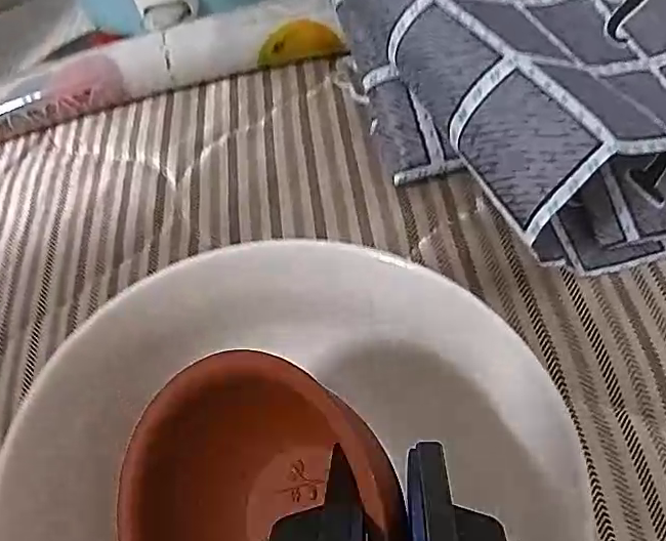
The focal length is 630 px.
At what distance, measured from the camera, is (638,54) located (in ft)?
0.697

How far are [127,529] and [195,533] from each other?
1.5 centimetres

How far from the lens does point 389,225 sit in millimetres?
223

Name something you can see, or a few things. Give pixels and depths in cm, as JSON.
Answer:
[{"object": "orange-brown bowl", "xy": [230, 474], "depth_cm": 13.1}, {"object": "checked cloth", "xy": [631, 53], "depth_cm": 21.1}, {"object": "white bowl", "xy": [426, 341], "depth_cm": 13.7}]

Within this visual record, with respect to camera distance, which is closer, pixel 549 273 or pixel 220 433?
pixel 220 433

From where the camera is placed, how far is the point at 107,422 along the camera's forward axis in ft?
0.453

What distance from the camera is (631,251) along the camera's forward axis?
19.9 cm

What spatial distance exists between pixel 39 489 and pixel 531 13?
0.218 meters

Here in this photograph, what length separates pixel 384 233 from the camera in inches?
8.70

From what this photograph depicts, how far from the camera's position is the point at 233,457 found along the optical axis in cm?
13.1

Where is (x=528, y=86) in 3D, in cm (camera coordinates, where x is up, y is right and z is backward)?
(5.3, 5.5, -16.9)

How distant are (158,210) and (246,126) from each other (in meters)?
0.055

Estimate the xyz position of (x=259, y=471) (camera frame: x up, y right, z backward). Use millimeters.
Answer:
(-44, -16, -133)

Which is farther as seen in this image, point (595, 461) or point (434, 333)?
point (595, 461)

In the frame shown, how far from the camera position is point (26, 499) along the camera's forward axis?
118mm

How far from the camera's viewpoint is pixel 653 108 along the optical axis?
0.627ft

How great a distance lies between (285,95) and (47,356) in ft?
0.495

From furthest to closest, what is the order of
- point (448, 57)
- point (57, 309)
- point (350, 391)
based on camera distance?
point (57, 309) → point (448, 57) → point (350, 391)
